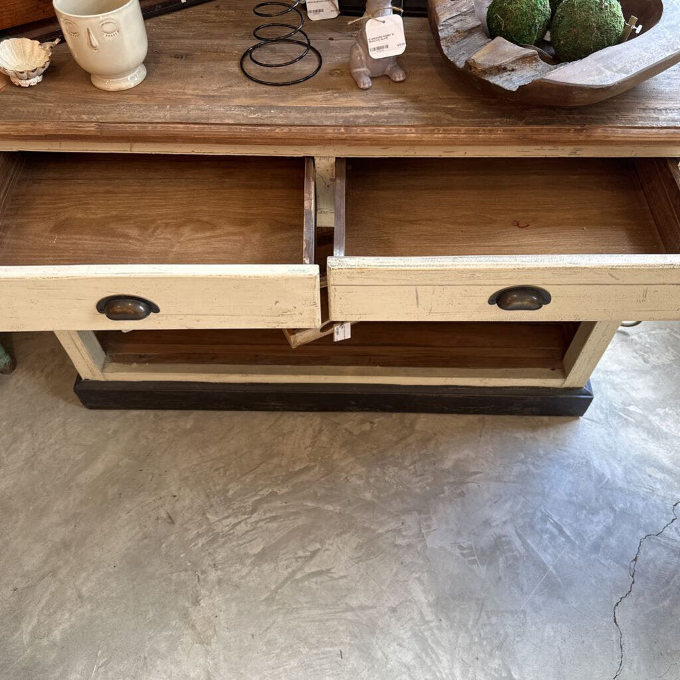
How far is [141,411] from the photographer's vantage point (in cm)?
129

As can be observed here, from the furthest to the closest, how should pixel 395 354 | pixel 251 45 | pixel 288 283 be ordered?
pixel 395 354 → pixel 251 45 → pixel 288 283

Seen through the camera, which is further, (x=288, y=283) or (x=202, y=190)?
(x=202, y=190)

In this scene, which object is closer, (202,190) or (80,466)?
(202,190)

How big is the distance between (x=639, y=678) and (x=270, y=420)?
2.50ft

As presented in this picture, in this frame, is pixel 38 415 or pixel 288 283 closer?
pixel 288 283

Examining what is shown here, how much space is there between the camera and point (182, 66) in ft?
3.04

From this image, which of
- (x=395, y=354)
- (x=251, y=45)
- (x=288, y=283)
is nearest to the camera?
(x=288, y=283)

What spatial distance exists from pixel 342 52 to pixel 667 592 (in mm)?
1023

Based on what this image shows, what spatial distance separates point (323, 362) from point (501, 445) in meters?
0.39

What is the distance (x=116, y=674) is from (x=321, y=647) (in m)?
0.32

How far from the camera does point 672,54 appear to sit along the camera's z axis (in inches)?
31.3

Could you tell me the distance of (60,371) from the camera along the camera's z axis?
1.35 metres

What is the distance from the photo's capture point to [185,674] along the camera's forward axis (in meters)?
0.99

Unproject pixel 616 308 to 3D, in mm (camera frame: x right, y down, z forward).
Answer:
(366, -42, 840)

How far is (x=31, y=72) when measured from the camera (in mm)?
882

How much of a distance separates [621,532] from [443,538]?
0.32 m

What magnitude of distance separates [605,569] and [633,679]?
0.17m

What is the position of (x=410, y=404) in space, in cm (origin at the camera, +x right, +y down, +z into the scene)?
(14, 13, 125)

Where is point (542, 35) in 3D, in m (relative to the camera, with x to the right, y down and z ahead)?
(0.29, -0.44, 0.92)

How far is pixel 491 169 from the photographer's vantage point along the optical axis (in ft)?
3.42

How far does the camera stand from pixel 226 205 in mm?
969

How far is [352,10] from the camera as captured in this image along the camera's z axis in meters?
1.03
